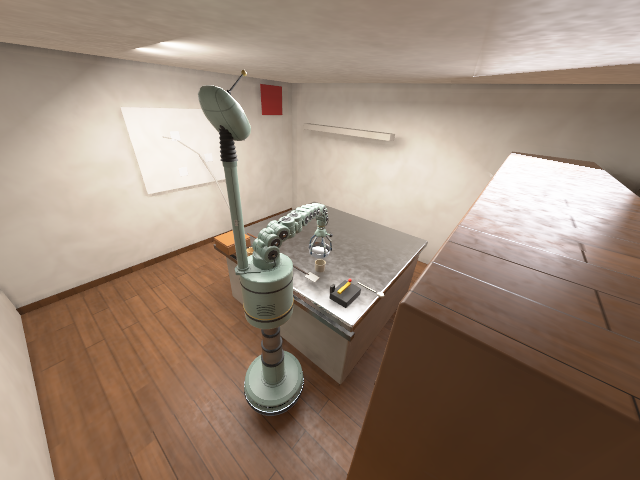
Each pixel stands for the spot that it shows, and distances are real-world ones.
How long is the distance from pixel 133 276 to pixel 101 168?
134.3 centimetres

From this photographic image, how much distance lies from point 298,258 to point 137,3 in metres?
1.715

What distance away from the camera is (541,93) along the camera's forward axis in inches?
90.84

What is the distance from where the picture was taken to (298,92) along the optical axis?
13.294 ft

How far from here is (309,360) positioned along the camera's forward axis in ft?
7.211

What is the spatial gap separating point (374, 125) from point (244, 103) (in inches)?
77.16

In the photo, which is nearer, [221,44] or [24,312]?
[221,44]

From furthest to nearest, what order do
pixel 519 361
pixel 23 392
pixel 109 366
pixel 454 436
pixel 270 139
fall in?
pixel 270 139 > pixel 109 366 > pixel 23 392 > pixel 454 436 > pixel 519 361

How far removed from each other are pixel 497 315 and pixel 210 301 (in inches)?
113.73

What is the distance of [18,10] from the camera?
104.8 centimetres

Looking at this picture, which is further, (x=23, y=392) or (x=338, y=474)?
(x=23, y=392)

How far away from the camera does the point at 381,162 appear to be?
356.8cm

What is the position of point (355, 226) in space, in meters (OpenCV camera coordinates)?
(0.417, -0.159, 2.788)

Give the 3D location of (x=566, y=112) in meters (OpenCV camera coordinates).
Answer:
(2.339, -1.210, 2.250)

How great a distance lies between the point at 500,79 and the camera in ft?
7.143

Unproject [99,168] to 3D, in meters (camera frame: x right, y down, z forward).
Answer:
(-2.379, -0.771, 2.558)

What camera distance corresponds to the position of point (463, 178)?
9.751 feet

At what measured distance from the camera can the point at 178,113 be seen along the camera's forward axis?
9.492 feet

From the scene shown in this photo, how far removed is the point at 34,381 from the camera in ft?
6.276

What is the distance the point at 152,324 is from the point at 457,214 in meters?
3.830

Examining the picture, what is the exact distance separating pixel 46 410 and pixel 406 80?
4396 mm

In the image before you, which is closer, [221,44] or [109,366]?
[221,44]

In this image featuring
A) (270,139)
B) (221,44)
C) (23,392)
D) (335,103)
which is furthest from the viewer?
(270,139)
